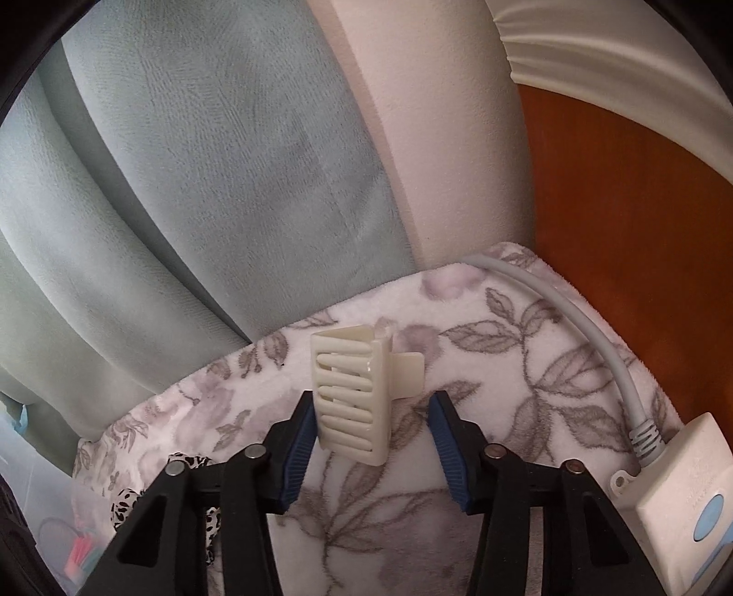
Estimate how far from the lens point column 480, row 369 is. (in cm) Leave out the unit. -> 12.4
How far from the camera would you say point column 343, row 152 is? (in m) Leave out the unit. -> 0.131
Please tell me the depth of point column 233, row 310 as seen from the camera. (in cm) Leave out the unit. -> 16.6
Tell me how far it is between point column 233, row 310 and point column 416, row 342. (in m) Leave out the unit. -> 0.115
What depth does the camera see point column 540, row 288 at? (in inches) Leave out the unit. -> 4.9
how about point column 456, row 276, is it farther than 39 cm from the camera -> Nope.
